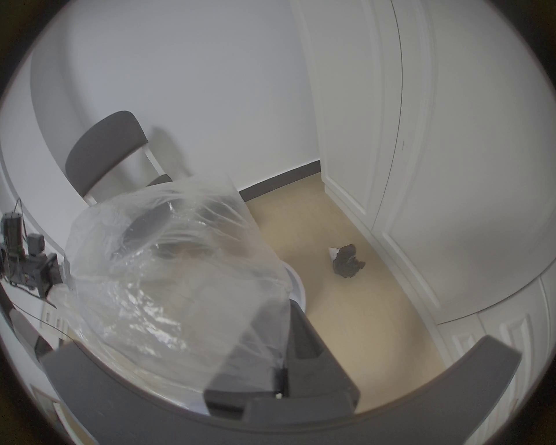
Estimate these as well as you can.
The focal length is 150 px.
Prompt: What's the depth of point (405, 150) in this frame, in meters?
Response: 0.246

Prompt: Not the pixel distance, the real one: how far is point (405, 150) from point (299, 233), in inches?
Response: 21.4

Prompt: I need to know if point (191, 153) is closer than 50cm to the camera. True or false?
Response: false

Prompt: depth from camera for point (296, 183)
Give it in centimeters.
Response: 97.7

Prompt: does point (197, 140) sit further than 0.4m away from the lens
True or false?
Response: true

